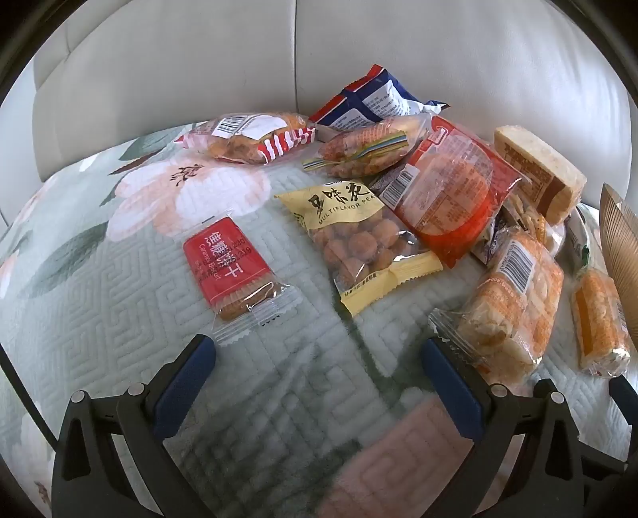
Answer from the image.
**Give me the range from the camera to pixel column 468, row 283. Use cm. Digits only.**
13.7

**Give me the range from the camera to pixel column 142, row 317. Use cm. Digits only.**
11.9

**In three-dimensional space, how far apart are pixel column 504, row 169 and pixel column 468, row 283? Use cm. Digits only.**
7.8

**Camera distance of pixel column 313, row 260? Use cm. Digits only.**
14.8

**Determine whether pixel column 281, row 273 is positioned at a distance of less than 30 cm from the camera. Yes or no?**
Yes.

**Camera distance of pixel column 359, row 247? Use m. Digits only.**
0.131

